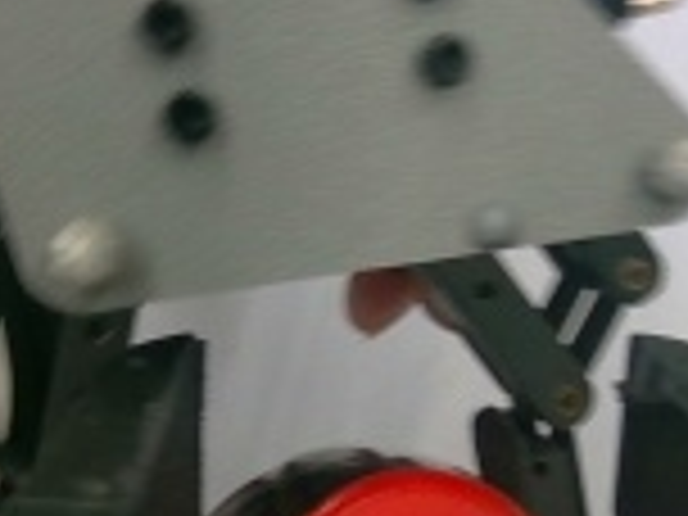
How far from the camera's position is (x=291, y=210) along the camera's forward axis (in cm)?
8.6

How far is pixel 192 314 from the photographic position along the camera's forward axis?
30.0 centimetres

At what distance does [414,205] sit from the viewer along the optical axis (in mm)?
88

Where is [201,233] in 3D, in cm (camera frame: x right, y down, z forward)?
(-1.2, -0.2, 8.5)

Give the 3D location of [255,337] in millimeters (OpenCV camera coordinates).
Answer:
(-27, 24, 297)

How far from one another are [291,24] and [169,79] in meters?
0.011

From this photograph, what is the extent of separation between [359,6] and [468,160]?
16 mm

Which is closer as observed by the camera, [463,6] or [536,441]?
[463,6]

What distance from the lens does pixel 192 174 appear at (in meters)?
0.084

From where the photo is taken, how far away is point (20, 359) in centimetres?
15.0

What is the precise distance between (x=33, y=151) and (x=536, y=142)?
4.3cm

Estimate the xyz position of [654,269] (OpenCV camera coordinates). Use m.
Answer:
(0.049, 0.002, 0.156)

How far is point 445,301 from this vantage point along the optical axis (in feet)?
0.493

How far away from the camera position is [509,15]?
85mm

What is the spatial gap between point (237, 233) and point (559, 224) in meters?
0.029

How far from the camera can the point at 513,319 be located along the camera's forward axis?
0.151 m

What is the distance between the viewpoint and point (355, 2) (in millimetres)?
83

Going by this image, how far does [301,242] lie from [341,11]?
0.019 m
